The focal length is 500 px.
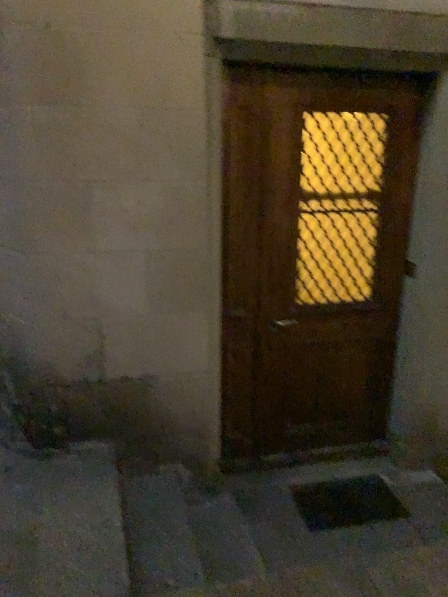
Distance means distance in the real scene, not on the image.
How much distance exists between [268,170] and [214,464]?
1566mm

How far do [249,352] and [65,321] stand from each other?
1060 mm

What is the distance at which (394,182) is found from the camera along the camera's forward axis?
9.15ft

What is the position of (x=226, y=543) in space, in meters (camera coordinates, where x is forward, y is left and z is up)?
(2.22, -0.01, -1.13)

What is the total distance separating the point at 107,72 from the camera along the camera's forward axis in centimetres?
206

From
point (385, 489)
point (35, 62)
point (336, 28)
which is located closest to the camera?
point (35, 62)

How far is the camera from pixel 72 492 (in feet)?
6.63

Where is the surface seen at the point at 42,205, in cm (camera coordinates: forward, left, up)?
(211, 77, 37)

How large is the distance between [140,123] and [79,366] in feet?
3.66

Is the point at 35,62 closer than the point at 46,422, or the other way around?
the point at 35,62

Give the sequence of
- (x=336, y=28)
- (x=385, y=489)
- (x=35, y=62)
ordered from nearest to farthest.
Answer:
1. (x=35, y=62)
2. (x=336, y=28)
3. (x=385, y=489)

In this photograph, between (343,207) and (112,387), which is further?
(343,207)

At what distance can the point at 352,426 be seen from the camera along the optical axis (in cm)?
309

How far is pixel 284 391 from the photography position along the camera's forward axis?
300cm

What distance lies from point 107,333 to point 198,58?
1.27 metres

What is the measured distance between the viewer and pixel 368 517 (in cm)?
273

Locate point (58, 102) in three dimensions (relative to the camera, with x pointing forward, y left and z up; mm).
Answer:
(2045, 678, 779)

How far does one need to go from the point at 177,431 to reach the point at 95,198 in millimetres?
1170

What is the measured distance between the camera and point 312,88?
2.53 meters

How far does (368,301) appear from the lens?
290 cm

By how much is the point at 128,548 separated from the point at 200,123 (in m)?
1.77

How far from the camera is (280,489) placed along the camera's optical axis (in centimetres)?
292

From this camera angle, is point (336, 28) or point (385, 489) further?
point (385, 489)
